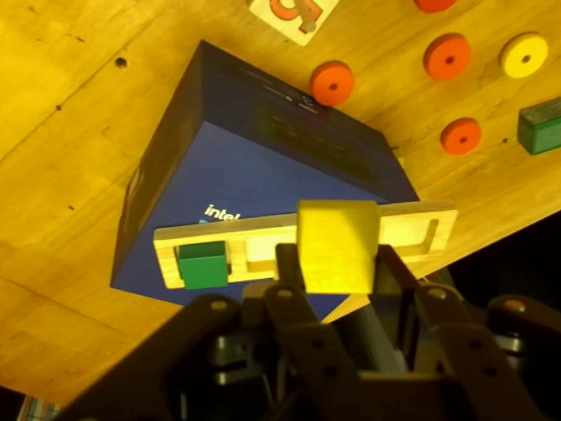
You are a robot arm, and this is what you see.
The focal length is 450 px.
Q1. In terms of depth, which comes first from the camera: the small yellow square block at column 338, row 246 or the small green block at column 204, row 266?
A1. the small yellow square block

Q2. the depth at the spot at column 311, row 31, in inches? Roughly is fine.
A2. 14 in

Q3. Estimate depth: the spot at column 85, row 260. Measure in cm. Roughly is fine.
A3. 50 cm

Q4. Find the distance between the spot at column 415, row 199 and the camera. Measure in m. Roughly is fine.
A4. 0.36 m

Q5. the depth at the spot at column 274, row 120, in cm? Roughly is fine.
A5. 32 cm

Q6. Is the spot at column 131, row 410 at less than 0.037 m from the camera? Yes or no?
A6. no

